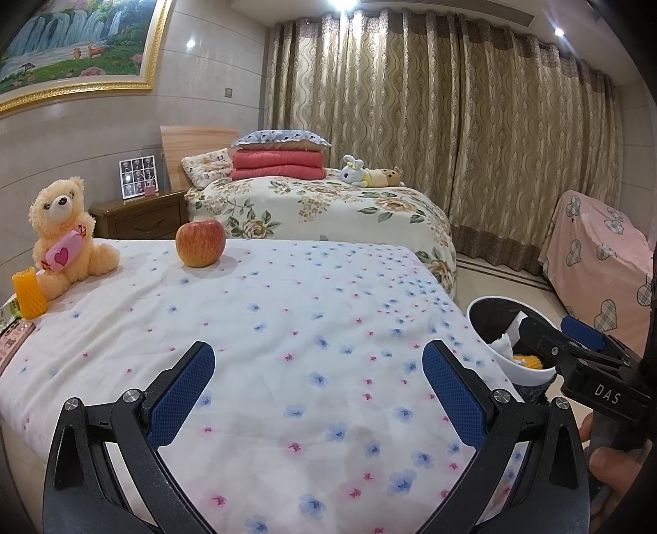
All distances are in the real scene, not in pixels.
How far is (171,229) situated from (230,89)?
1449 mm

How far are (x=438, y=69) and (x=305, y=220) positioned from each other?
176.2cm

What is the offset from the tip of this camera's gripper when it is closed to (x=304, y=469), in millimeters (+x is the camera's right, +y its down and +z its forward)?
(-8, 99, 1)

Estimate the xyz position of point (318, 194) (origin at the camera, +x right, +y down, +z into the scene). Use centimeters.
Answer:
(0.7, -34.3, 111.9)

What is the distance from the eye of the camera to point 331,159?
6.743ft

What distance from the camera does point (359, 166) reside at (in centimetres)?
132.1

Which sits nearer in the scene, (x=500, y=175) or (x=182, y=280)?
(x=182, y=280)

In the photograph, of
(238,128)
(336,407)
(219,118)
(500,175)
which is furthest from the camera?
(238,128)

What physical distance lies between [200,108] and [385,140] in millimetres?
1519

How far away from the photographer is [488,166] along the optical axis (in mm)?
1543

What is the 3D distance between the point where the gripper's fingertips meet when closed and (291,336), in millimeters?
140

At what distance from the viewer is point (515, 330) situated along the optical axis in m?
0.34

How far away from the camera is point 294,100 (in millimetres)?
1975

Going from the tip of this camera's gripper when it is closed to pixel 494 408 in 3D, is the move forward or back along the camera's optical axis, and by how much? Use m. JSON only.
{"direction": "back", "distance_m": 0.073}

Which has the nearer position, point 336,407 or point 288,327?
point 336,407

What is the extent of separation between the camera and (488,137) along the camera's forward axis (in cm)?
145.1

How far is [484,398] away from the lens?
0.06 meters

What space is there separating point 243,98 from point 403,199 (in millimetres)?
1875

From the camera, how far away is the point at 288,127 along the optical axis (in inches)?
82.78

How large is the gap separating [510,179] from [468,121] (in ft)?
1.87

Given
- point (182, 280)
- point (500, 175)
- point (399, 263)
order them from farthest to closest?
point (500, 175) → point (399, 263) → point (182, 280)

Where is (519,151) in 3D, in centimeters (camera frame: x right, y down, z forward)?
(161.8, -94.4, 135.9)

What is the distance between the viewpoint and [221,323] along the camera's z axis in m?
0.28

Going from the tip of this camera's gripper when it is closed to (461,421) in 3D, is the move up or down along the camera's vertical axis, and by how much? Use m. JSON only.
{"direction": "down", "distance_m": 0.019}

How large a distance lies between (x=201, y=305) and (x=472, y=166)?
2074 mm

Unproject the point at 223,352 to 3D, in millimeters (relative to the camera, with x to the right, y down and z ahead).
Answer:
(-93, 82, 233)

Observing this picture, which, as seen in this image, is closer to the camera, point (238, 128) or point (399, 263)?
point (399, 263)
